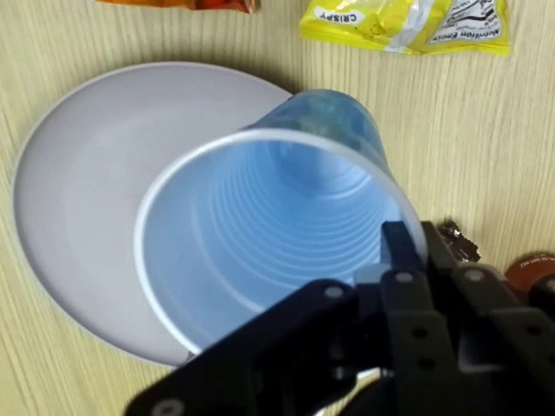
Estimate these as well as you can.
**Question:** is the blue cup near 259,214 behind pixel 420,122 depth-wise
Yes or no?
**Answer:** No

**Question:** Report the depth value at pixel 513,196. Tell me briefly.
**Answer:** Looks like 36.5 centimetres.

**Question:** Tell me the distance from the camera to pixel 293,51. Tell me briefly.
**Answer:** Close to 32.5 centimetres.

**Question:** Tell me the distance from the viewpoint to pixel 529,10. Tell me briefly.
**Answer:** About 30.3 centimetres.

**Question:** From the camera's point of view, is pixel 265,326 or pixel 363,7 farther away? Tell me briefly.
**Answer:** Looks like pixel 363,7.

**Question:** What's the distance from my viewpoint to pixel 141,33? Tell me briefly.
**Answer:** It's roughly 32.7 centimetres from the lens.

**Question:** Please give distance of the blue cup near 259,214 from pixel 363,7. Tell me briefly.
**Answer:** Approximately 13.1 centimetres.

**Question:** Between pixel 513,196 and pixel 265,326, what's the distance? Tell me briefly.
**Answer:** It's about 31.4 centimetres.

